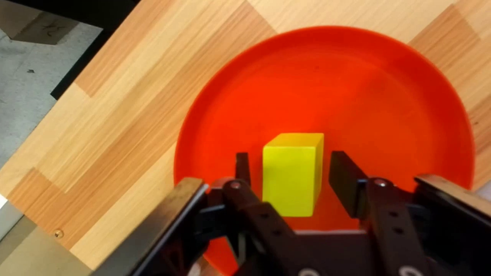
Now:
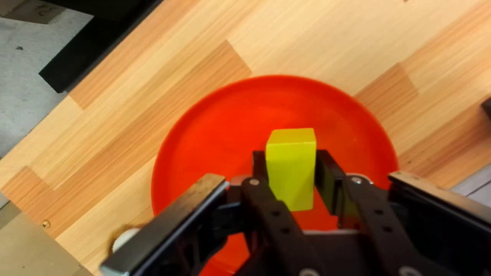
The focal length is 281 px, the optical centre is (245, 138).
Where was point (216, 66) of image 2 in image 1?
[238, 31]
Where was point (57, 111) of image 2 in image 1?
[63, 101]
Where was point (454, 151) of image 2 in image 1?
out of view
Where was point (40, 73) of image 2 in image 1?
[51, 93]
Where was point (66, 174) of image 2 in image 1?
[77, 173]
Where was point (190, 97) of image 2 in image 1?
[210, 71]
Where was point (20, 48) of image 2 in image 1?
[32, 71]
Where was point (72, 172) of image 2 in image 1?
[84, 171]
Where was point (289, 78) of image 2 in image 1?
[326, 31]
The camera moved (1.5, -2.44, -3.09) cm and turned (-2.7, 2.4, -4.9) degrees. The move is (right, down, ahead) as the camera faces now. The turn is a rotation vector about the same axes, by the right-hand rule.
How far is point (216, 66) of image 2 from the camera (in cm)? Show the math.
Same point in image 1: (238, 31)
Lens distortion: small
Without the rotation = (238, 31) rotated by (2.7, -2.4, 4.9) degrees = (236, 15)
Parallax in y = 15 − 66 = -51 px
Pixels from centre = 15 − 138 = -123 px
Depth = (focal length × move down − pixels from centre × move ahead) ÷ parallax = (281 × (-2.44) − (-123) × (-3.09)) ÷ (-51) = (-685.64 − 380.07) ÷ (-51) = -1065.71 ÷ (-51) = 20.9 cm
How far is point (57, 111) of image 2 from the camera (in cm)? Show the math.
Same point in image 1: (63, 101)
Lens distortion: small
Without the rotation = (63, 101) rotated by (2.7, -2.4, 4.9) degrees = (49, 70)
Parallax in y = 70 − 111 = -41 px
Pixels from centre = 70 − 138 = -68 px
Depth = (focal length × move down − pixels from centre × move ahead) ÷ parallax = (281 × (-2.44) − (-68) × (-3.09)) ÷ (-41) = (-685.64 − 210.12) ÷ (-41) = -895.76 ÷ (-41) = 21.8 cm
